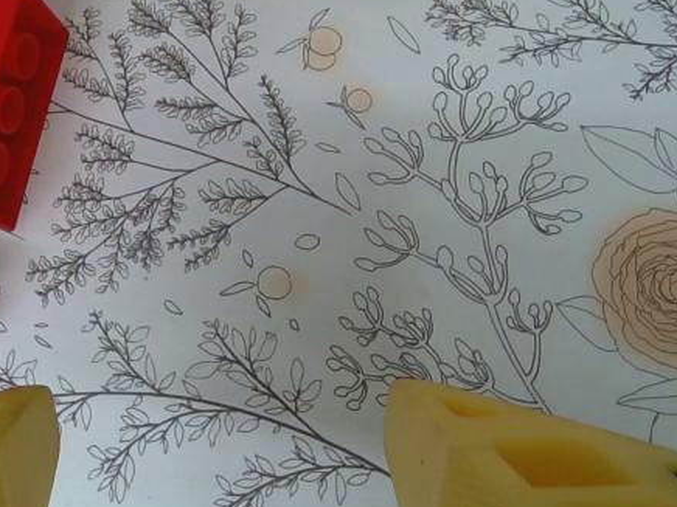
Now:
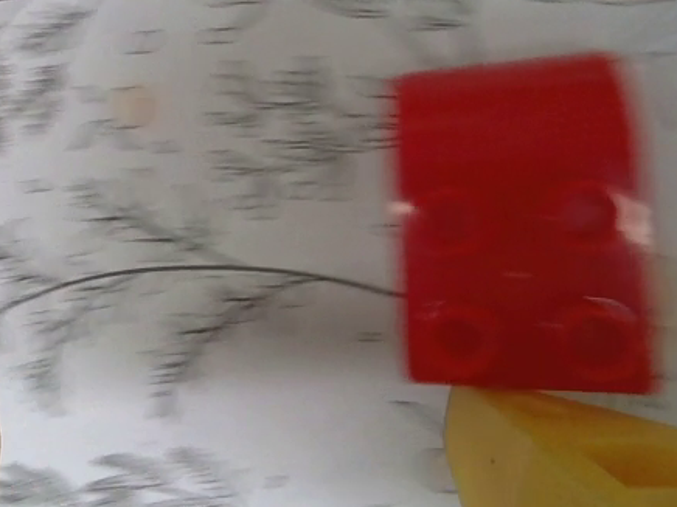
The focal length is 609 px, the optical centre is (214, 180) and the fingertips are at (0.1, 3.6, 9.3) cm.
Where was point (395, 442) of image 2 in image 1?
out of view
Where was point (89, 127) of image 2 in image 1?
[235, 282]
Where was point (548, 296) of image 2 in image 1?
out of view
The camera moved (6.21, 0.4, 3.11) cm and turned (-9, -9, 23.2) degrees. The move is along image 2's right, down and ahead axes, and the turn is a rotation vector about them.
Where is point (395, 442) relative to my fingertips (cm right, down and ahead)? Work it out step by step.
In image 1: out of view, so can't triangulate
Estimated depth ~ 10.7 cm
Right of the camera = (x - centre x) * depth / focal length = (395 - 214) * 10.7 / 609 = 3.2 cm
Down from the camera = (y - centre y) * depth / focal length = (442 - 180) * 10.7 / 609 = 4.6 cm
Offset = (right, down, depth) - fingertips = (3.2, 4.6, 10.7) - (0.1, 3.6, 9.3) = (3.1, 1.0, 1.4) cm
Would the fingertips close on that exact spot? maybe
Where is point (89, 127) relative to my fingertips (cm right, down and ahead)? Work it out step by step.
In image 1: (235, 282)
Lens distortion: small
With the camera's turn undone = (235, 282) rotated by (9, 9, -23.2) degrees = (349, 153)
Shift in x = 349 - 89 = 260 px
Pixels from centre = 349 - 214 = 135 px
Depth = (focal length * move right - pixels from centre * move ahead) / shift = (609 * 6.21 - 135 * 3.11) / 260 = (3781.89 - 419.85) / 260 = 3362.04 / 260 = 12.9 cm
Right of the camera = (x - centre x) * depth / focal length = (89 - 214) * 12.9 / 609 = -2.6 cm
Down from the camera = (y - centre y) * depth / focal length = (127 - 180) * 12.9 / 609 = -1.1 cm
Offset = (right, down, depth) - fingertips = (-2.6, -1.1, 12.9) - (0.1, 3.6, 9.3) = (-2.7, -4.7, 3.6) cm
Would the fingertips close on that exact spot? no
